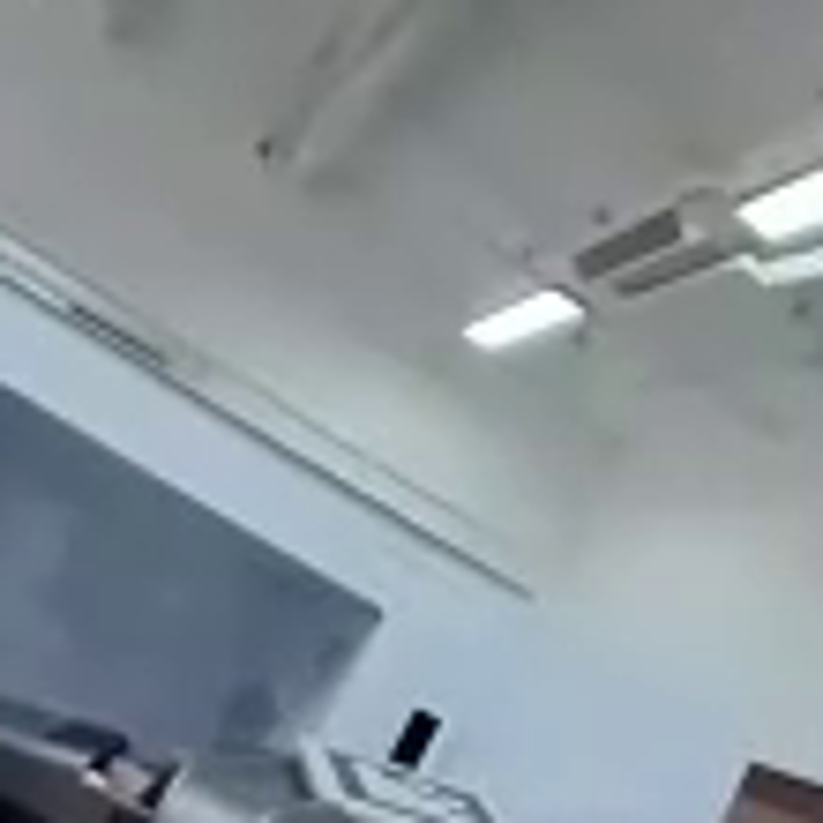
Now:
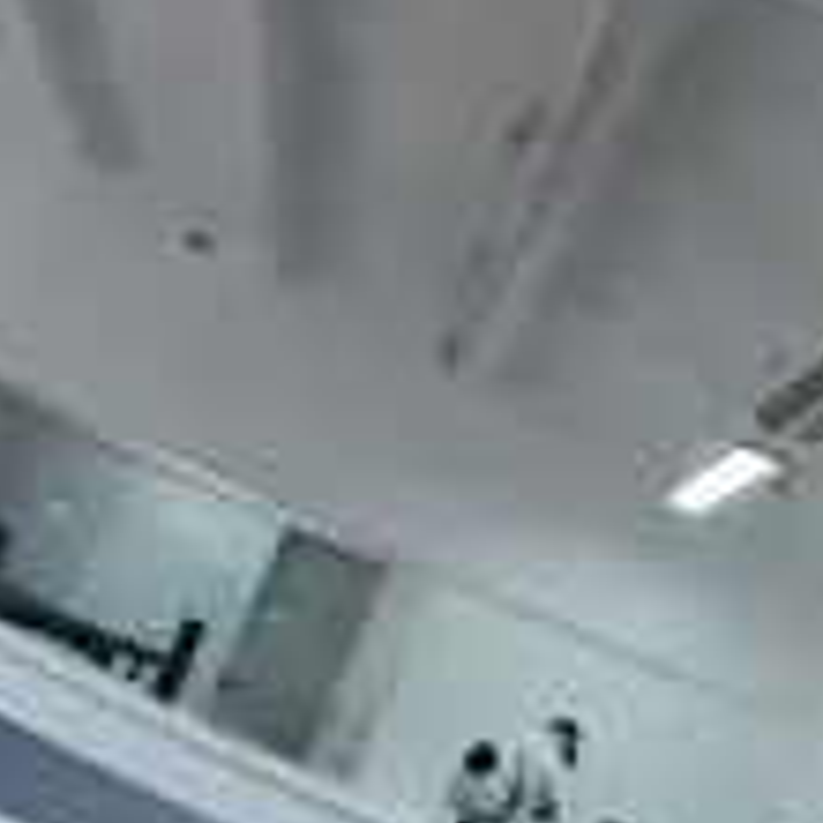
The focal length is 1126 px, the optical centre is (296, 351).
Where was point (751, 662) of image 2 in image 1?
[515, 507]
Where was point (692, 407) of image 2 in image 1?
[505, 242]
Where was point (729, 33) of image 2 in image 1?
out of view
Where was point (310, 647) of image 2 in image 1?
hidden
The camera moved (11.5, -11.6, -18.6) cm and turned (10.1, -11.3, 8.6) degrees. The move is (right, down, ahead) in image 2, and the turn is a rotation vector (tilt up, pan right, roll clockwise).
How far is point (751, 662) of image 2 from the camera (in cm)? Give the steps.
In image 1: (515, 507)
Lens distortion: too large to triangulate
Depth by eye: about 591.1 cm
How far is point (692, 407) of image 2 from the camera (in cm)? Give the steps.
In image 1: (505, 242)
Lens distortion: too large to triangulate
Depth by eye: about 561.6 cm
